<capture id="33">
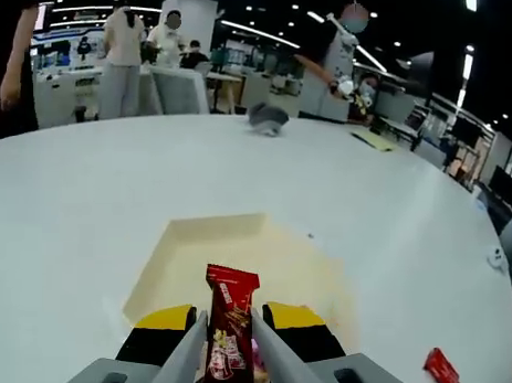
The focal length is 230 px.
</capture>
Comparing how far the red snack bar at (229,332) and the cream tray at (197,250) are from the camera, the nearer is the red snack bar.
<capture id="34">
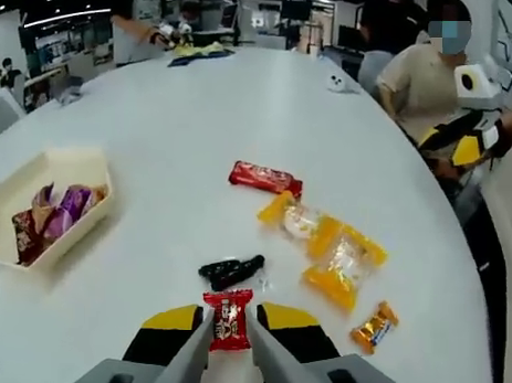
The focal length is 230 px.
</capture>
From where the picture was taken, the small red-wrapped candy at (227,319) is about 110 millimetres away.
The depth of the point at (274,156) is 325 millimetres.
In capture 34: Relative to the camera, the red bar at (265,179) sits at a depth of 260 millimetres.
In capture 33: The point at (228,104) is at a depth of 3607 millimetres.
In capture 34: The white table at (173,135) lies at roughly 355 millimetres from the camera.
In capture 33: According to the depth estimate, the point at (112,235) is 230 millimetres from the camera.
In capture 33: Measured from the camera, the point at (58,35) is 2830 millimetres away.
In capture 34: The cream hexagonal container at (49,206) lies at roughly 167 millimetres from the camera.
